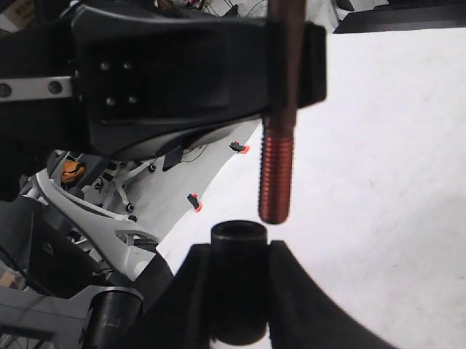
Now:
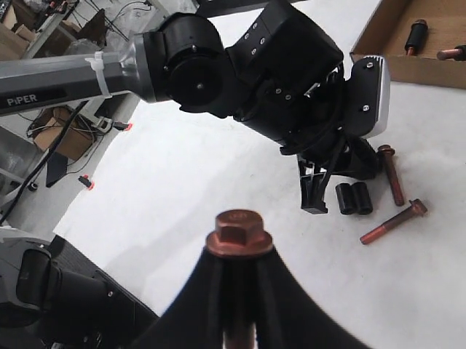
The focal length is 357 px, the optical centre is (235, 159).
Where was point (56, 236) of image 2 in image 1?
[158, 254]
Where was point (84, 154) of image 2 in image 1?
[199, 146]
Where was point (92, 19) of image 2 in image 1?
[225, 15]
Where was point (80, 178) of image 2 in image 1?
[189, 196]
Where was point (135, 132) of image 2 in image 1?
[250, 159]
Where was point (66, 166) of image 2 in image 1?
[182, 154]
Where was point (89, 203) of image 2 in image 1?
[193, 228]
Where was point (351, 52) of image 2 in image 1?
out of view
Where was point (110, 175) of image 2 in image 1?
[218, 202]
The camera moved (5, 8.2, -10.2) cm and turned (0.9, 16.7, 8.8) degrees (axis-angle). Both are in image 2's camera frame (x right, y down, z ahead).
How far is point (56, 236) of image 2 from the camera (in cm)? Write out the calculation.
In image 1: (158, 254)
Lens distortion: small
Without the rotation = (158, 254) rotated by (-0.9, -16.7, -8.8) degrees = (57, 291)
Disparity in y = 291 − 236 = 55 px
Pixels from centre = 291 − 159 = 132 px
Depth = (focal length × move down − pixels from centre × move ahead) ÷ disparity = (357 × 8.2 − 132 × (-10.2)) ÷ 55 = (2927.4 − (-1346.4)) ÷ 55 = 4273.8 ÷ 55 = 77.7 cm
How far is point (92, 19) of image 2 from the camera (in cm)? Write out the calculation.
In image 1: (225, 15)
Lens distortion: small
Without the rotation = (225, 15) rotated by (-0.9, -16.7, -8.8) degrees = (94, 24)
Disparity in y = 24 − 19 = 5 px, too small to triangulate
Estimated depth ≈ 290.9 cm
